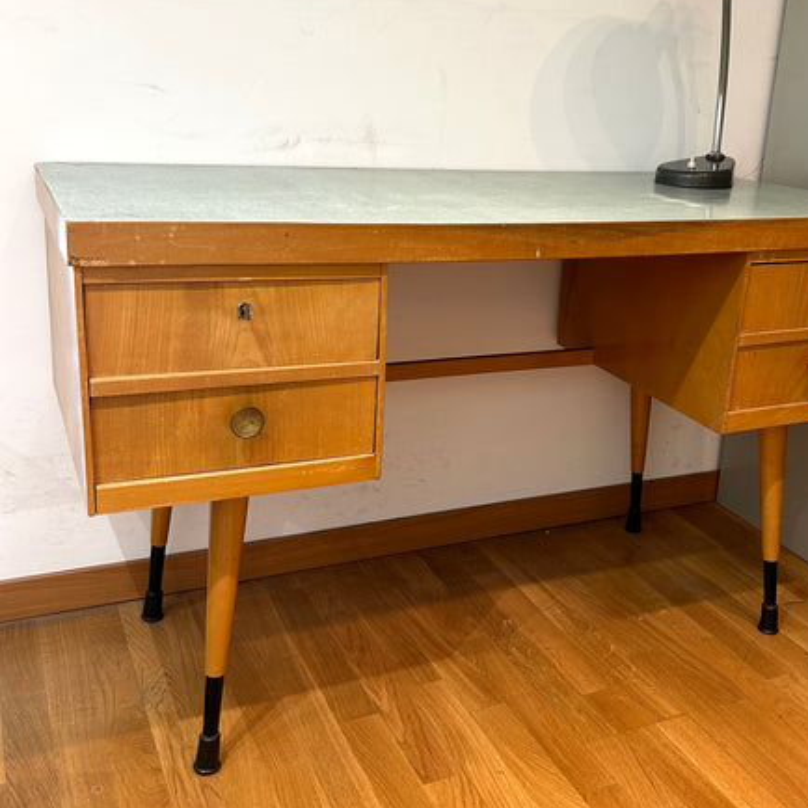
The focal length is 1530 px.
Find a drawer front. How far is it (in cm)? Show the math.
Pixel: (229, 326)
Edges: (88, 330), (378, 319)
Apparent size = sqrt((378 - 88)^2 + (330 - 319)^2) = 290 px
True size: about 39.4 cm
Distance = focal length * true size / apparent size = 1530 * 39.4 / 290 = 207.9 cm
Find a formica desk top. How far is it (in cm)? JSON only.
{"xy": [425, 216], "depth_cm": 217.5}
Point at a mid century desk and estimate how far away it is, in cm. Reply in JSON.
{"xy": [298, 321], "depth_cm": 210.8}
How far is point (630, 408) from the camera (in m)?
3.215
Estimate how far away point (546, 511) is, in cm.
316.3
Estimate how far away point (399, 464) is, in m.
2.951
